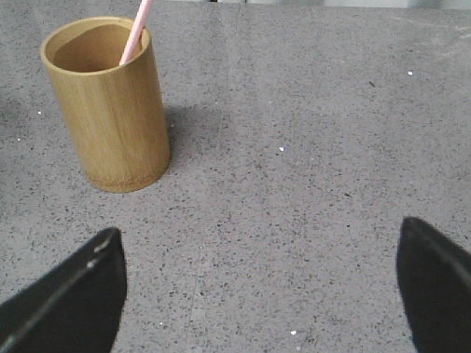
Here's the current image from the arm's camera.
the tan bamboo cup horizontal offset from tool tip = 11 cm to the left.
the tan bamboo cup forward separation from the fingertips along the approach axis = 22 cm.
